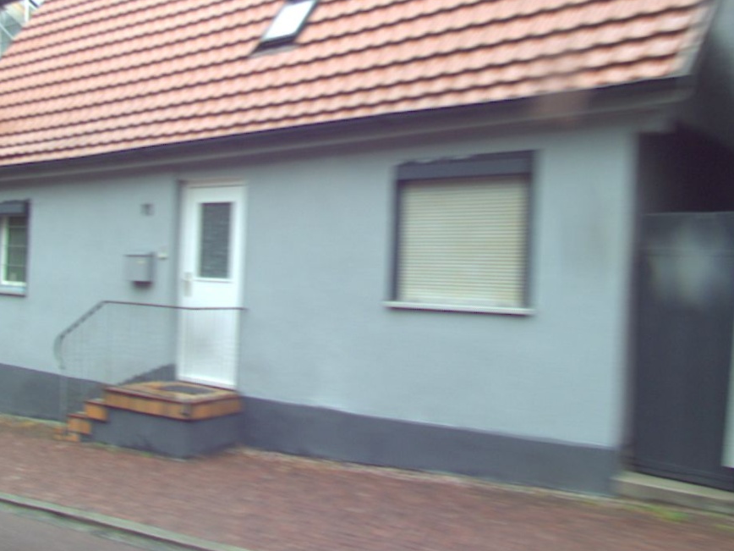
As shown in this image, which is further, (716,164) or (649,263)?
(716,164)

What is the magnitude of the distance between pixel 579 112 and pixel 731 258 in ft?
4.58

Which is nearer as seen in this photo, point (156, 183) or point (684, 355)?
point (684, 355)

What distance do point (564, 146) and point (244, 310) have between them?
132 inches

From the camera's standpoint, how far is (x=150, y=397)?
8.56m

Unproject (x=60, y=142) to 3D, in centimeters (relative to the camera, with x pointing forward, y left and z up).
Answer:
(1000, 374, 158)

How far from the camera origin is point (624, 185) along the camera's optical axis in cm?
600

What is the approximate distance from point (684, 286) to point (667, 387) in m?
0.68

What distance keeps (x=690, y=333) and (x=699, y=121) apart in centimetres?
174

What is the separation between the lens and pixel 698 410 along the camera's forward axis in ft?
19.2

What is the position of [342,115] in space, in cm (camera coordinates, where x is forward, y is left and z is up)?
(724, 22, 132)

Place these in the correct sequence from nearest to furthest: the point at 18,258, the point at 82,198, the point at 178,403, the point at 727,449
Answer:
the point at 727,449 < the point at 178,403 < the point at 82,198 < the point at 18,258

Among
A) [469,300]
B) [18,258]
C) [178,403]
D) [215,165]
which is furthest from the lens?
[18,258]

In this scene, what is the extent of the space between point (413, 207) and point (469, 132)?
0.74 meters

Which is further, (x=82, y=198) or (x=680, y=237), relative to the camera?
(x=82, y=198)

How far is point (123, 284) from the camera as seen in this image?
356 inches

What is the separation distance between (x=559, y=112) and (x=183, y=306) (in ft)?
14.5

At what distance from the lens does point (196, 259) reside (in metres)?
8.63

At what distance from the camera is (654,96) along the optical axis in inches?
225

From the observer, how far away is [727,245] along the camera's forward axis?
5670 mm

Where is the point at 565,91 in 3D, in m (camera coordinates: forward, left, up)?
(5.97, -1.34, 1.22)

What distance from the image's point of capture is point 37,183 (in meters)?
10.1

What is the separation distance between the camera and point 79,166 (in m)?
9.37
